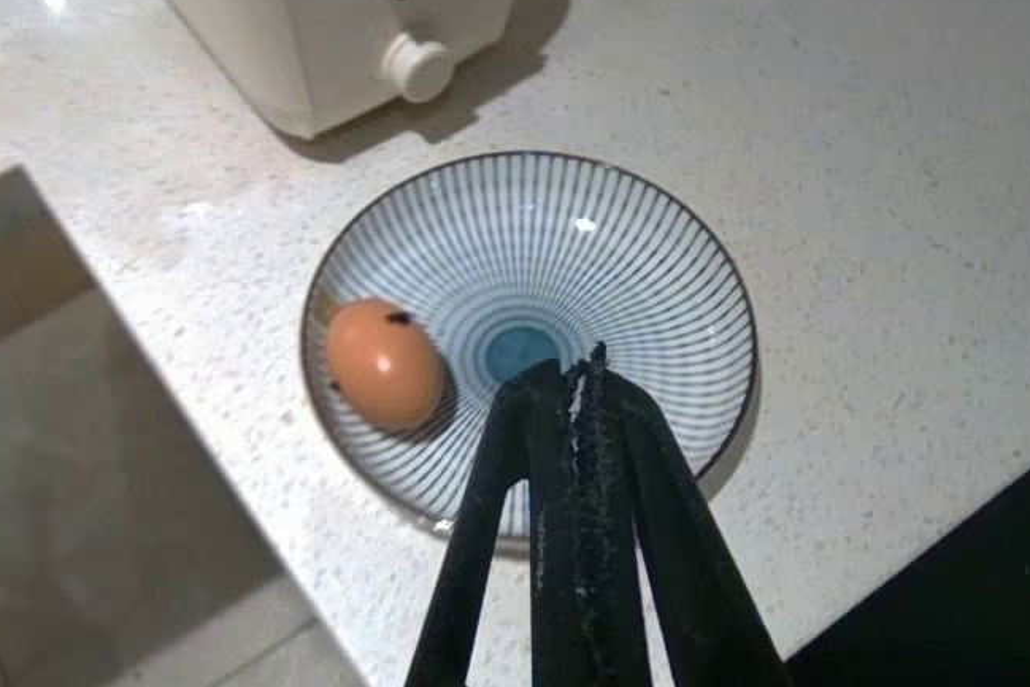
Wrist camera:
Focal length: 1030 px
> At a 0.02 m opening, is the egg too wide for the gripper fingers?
Yes.
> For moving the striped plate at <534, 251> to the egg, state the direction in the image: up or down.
down
